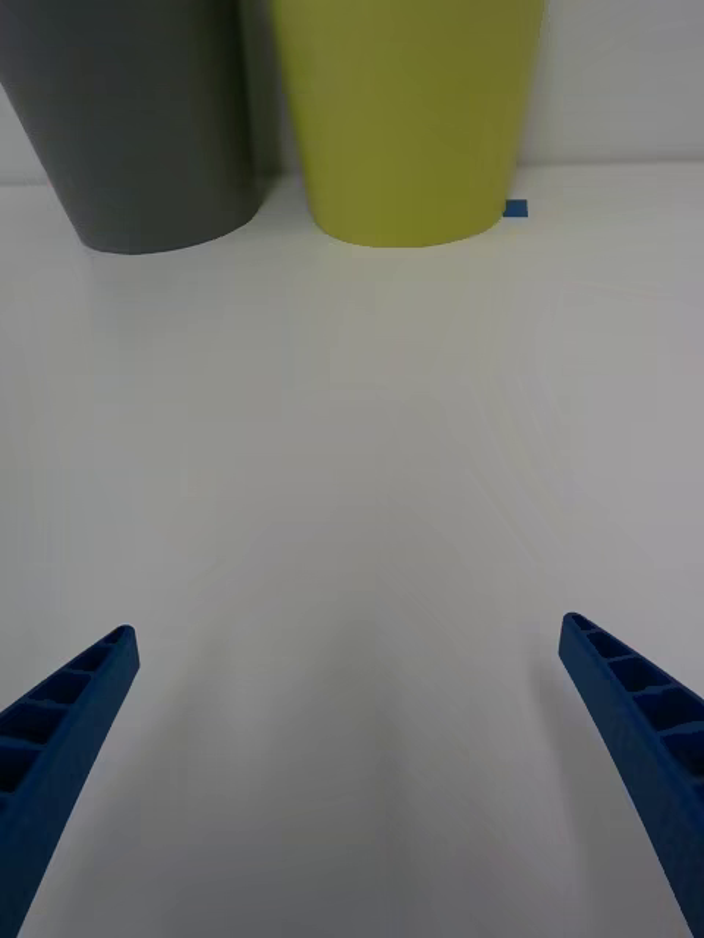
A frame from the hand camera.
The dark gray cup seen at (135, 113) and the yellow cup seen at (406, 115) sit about 18.0 cm from each other.
